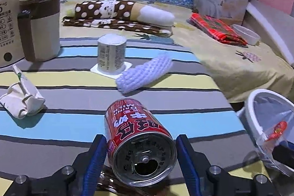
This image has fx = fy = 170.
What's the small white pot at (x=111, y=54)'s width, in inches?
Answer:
1.9 in, roughly.
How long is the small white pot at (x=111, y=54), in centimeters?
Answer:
Around 7.6 cm long.
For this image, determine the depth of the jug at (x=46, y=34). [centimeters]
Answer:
Its depth is about 26.4 cm.
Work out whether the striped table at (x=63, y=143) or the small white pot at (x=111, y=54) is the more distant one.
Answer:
The more distant is the small white pot.
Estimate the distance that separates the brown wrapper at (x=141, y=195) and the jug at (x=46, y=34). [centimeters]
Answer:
~30.7 cm
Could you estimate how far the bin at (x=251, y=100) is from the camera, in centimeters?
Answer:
Depth: 28.4 cm.
